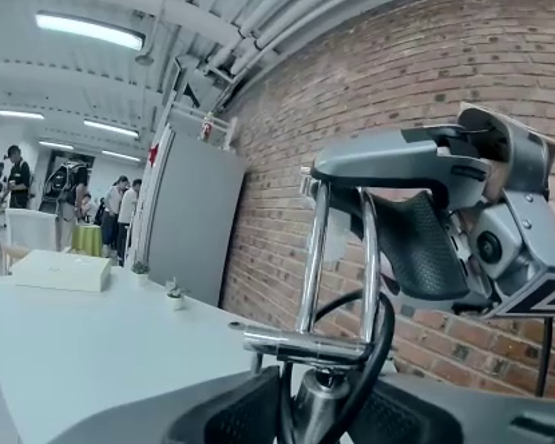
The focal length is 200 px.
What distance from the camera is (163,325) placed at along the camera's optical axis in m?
0.462

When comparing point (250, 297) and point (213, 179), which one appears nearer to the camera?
point (250, 297)

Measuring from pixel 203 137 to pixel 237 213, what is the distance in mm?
576

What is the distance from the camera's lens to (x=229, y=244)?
5.129ft

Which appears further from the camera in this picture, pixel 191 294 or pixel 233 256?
pixel 233 256

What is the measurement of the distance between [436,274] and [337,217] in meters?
0.081

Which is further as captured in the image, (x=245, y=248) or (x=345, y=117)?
(x=245, y=248)

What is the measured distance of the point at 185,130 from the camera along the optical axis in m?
1.832

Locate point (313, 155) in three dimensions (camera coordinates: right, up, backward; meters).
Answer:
(0.169, 0.328, -0.987)

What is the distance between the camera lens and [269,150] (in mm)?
1373

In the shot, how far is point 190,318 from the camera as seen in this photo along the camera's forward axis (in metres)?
0.536

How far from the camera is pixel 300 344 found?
8.5cm

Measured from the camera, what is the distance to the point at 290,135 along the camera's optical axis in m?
1.205

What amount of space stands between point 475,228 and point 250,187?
56.32 inches

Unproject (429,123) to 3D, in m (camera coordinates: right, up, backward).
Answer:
(0.486, 0.357, -0.555)

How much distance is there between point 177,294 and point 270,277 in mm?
559

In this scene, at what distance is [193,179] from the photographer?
1.235 meters
